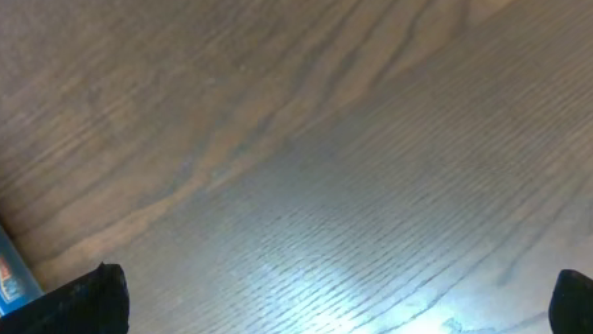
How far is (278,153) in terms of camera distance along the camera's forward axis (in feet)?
1.02

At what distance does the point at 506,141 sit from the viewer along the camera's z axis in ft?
0.96

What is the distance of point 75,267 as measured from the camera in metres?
0.34

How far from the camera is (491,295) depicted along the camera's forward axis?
1.037 ft

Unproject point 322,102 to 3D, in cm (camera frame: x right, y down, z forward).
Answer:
(1.9, -4.6, 30.0)

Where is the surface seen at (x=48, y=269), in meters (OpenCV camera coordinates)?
(-0.185, 0.077, 0.344)

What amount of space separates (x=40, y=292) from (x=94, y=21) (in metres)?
0.20

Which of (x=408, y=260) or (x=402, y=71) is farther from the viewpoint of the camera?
(x=408, y=260)

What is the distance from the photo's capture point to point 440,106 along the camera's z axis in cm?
29.3

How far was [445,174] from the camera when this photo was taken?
0.990ft

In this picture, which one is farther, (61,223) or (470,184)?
(61,223)

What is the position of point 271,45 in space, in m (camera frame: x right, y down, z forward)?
(-0.017, -0.084, 0.296)

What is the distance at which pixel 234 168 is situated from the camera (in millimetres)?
315

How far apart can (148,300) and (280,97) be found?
185 mm

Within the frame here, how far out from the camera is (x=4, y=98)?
0.32 m

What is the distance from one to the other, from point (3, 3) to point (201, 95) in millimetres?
148

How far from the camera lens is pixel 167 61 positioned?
305mm

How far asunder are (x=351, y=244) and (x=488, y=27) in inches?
7.20

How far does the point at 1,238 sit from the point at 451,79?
1.109 ft

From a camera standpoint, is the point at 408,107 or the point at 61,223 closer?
the point at 408,107

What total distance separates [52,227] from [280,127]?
187 mm
